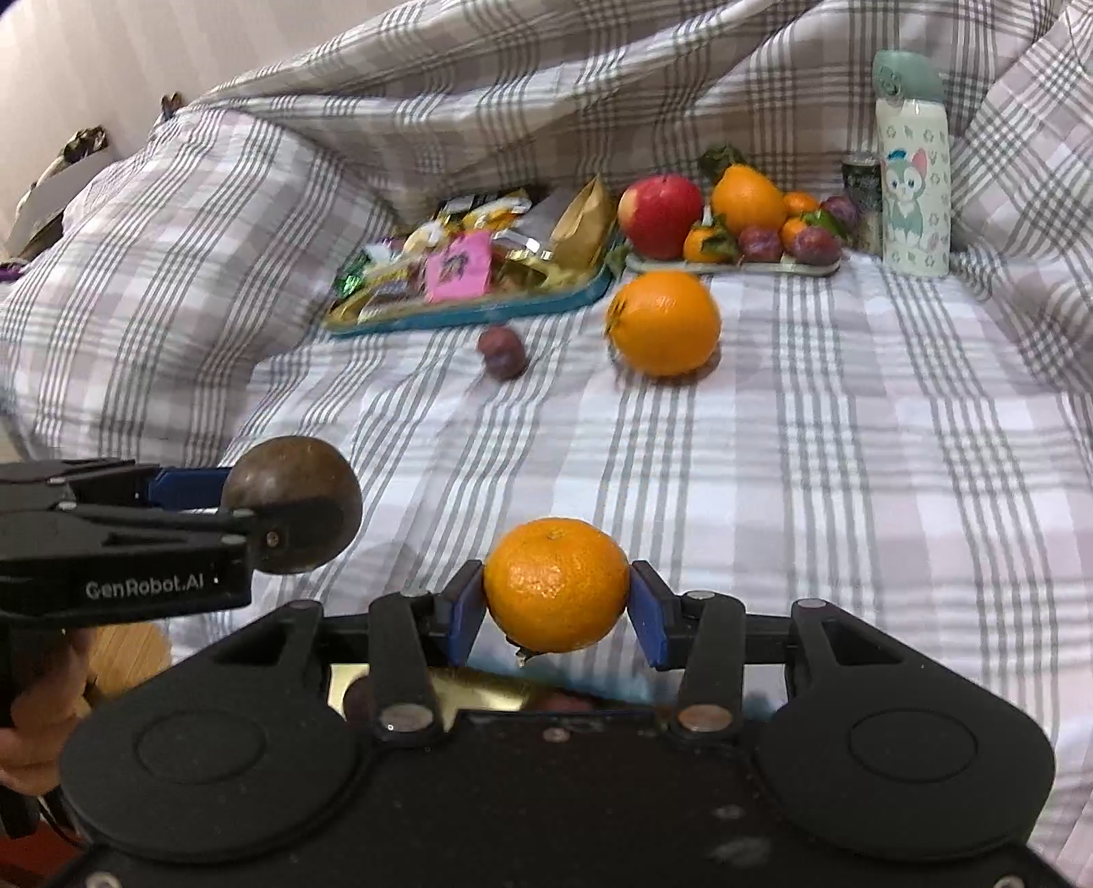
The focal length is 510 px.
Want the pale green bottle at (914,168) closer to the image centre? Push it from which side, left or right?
right
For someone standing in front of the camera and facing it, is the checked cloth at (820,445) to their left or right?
left
